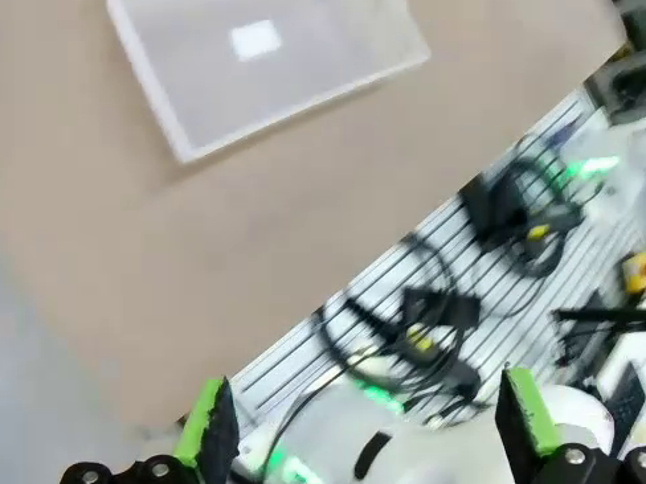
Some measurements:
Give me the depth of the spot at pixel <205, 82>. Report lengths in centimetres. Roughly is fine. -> about 45 centimetres
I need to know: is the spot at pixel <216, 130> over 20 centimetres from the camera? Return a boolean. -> true
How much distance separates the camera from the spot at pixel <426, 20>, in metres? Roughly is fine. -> about 0.58 metres
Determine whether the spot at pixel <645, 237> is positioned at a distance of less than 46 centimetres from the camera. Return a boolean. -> false
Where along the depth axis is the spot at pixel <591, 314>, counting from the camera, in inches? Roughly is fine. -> about 26 inches
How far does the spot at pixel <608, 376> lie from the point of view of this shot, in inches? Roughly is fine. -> about 32 inches
